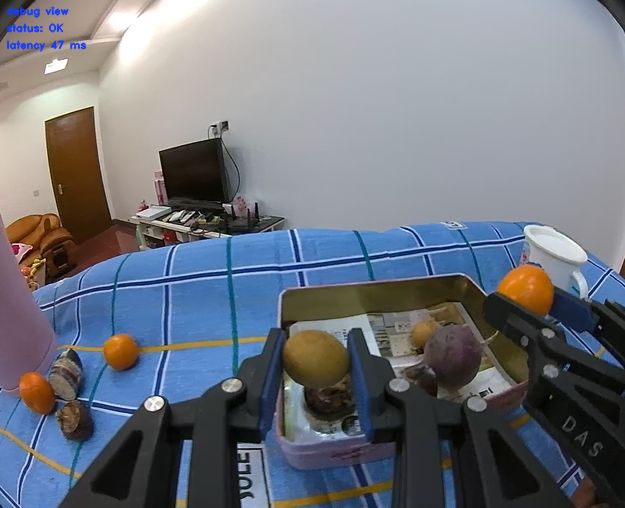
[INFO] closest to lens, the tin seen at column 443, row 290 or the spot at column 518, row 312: The spot at column 518, row 312
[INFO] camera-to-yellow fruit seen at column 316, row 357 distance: 9.8 centimetres
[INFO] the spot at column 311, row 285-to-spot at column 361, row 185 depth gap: 102.6 centimetres
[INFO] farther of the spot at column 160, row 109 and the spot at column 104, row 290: The spot at column 160, row 109
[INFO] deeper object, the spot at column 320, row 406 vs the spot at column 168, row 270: The spot at column 168, row 270
